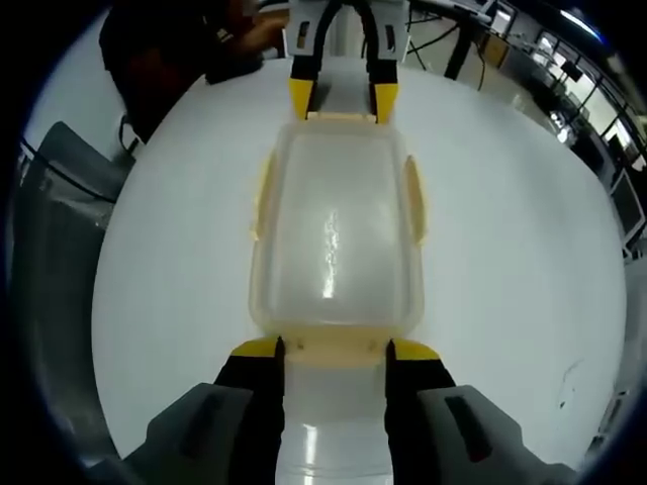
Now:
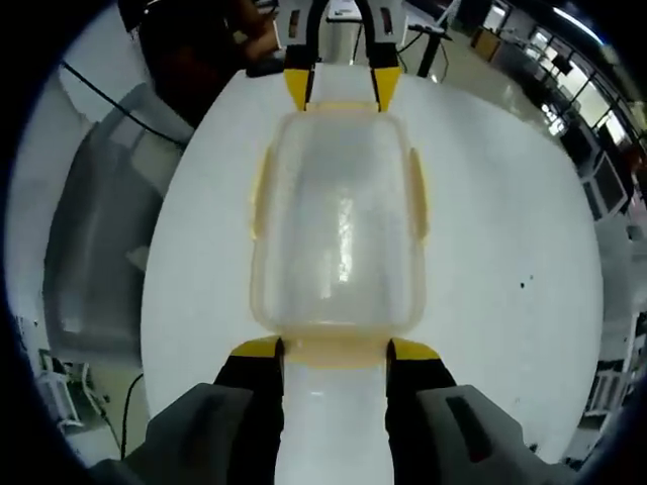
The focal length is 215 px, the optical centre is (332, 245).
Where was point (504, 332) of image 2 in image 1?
out of view
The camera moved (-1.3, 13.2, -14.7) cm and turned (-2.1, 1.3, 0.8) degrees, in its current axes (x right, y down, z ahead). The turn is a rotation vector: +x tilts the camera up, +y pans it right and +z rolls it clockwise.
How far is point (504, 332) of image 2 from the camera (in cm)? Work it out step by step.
In image 1: out of view, so can't triangulate
Depth by eye ≈ 21.9 cm
